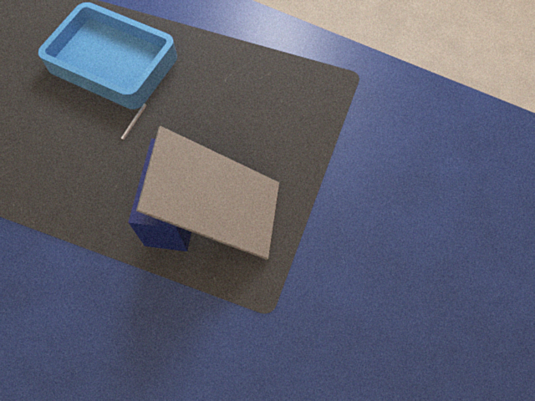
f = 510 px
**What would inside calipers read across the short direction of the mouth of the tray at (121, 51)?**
roughly 0.074m

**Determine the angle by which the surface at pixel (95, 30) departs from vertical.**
roughly 90 deg

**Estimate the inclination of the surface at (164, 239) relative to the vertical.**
roughly 0 deg

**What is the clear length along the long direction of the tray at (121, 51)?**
roughly 0.110m

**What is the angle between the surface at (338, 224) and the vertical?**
roughly 90 deg

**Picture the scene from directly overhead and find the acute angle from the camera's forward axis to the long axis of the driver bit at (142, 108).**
roughly 27 deg

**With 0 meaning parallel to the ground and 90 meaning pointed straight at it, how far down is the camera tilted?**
roughly 65 deg

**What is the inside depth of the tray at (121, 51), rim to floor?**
roughly 0.018m

